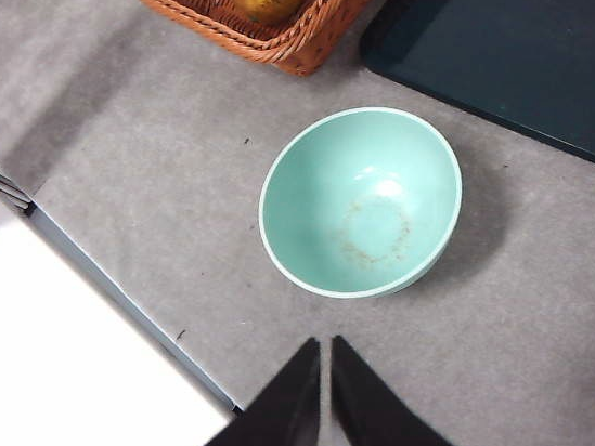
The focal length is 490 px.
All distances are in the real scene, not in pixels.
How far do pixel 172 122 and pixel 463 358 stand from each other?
305 millimetres

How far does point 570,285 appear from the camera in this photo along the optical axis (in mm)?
268

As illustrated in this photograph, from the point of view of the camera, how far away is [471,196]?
0.310m

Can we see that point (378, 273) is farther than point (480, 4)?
No

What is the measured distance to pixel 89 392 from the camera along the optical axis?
1.179ft

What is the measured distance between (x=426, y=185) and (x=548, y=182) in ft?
0.246

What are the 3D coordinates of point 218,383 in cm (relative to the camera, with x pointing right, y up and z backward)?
(-5.2, -10.7, -32.5)

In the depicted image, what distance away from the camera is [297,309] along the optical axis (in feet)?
1.065

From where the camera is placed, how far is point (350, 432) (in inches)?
3.45

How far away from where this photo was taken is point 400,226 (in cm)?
31.6

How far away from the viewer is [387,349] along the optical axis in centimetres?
29.3

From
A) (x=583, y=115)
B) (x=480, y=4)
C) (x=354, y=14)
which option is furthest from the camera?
(x=354, y=14)

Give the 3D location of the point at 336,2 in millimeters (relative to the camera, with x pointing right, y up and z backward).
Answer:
(27, 150, -337)

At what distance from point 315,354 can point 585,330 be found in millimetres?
213

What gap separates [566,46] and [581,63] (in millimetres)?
17

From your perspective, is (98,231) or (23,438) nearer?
(23,438)

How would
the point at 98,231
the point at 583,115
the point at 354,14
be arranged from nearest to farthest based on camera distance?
1. the point at 583,115
2. the point at 354,14
3. the point at 98,231

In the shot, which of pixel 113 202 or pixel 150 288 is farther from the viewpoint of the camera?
pixel 113 202

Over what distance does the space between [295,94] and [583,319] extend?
0.260 meters

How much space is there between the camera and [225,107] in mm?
417

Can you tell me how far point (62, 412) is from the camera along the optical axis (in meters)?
0.361

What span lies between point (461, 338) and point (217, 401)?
164 millimetres

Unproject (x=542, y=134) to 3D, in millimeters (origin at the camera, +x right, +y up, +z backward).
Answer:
(152, 55, -299)
